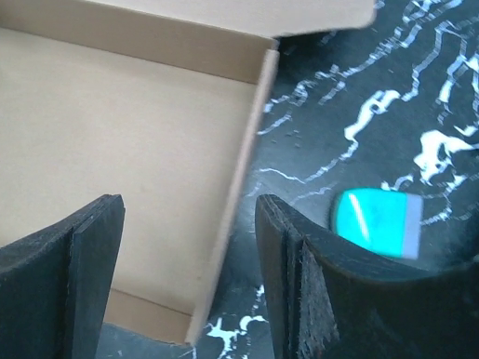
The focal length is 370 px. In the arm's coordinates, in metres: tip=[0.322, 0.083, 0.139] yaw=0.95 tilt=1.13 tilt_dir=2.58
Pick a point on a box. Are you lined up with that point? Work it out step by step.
Box: at (82, 69)
Spot straight below the gripper: (211, 224)
Error right in the picture: about -0.106 m
Error up in the picture: about 0.128 m
Picture right, in the arm's axes = (cos(yaw), sin(yaw)) = (cos(0.95), sin(0.95)) = (0.582, 0.813)
Picture up, in the arm's axes = (-sin(yaw), cos(yaw)) = (-0.813, 0.582)
Move = error right * picture right + error up * picture up = -0.106 * (0.582, 0.813) + 0.128 * (-0.813, 0.582) = (-0.166, -0.012) m
New position = tip + move = (0.322, 0.083) + (-0.166, -0.012) = (0.156, 0.071) m
Length of the move = sqrt((-0.166)^2 + (-0.012)^2) = 0.166 m
Lined up (within 0.02 m)? 0.166 >= 0.02, so no
